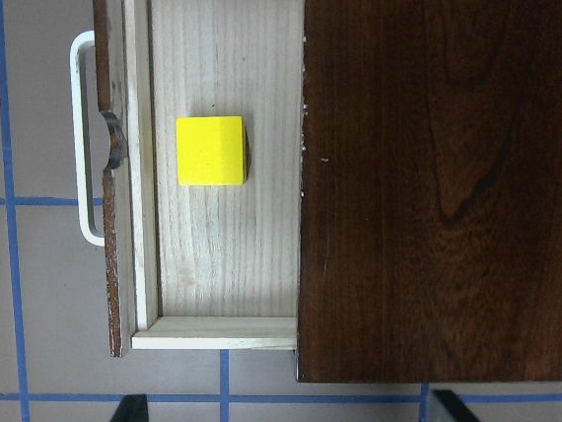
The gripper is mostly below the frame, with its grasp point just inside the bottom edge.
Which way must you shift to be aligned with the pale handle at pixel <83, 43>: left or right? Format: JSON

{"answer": "left"}

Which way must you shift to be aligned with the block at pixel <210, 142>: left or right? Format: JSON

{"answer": "left"}

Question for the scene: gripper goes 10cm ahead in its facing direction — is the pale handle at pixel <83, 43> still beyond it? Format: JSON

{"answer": true}

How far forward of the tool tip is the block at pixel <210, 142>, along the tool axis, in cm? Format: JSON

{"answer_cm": 18.8}

